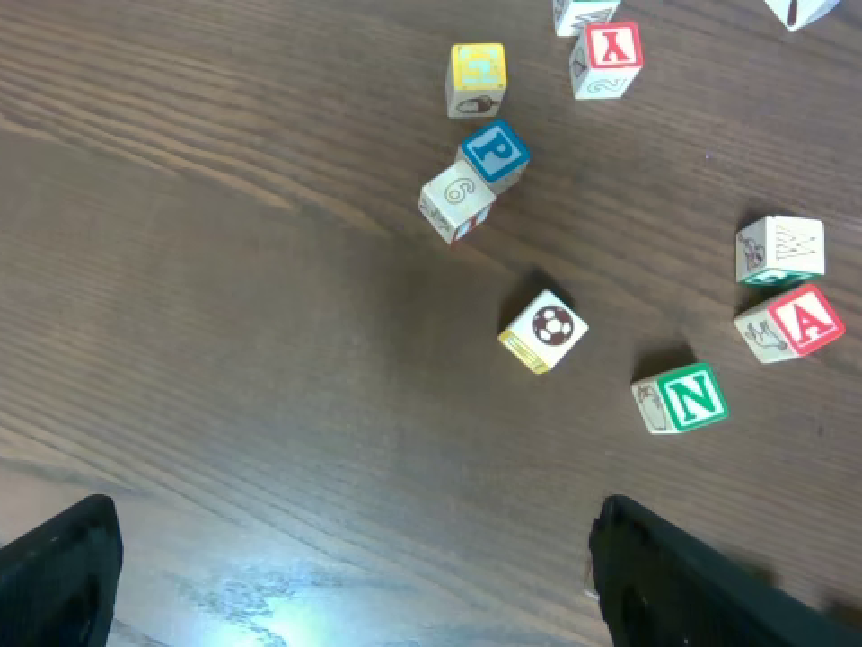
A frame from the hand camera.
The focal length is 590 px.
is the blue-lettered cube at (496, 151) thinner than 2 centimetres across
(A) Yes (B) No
B
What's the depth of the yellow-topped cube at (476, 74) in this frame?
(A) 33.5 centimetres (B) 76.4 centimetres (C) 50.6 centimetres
A
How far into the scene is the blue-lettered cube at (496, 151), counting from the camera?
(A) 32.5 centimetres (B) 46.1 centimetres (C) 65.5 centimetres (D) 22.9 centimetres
A
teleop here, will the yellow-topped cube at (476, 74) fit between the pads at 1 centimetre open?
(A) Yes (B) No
B
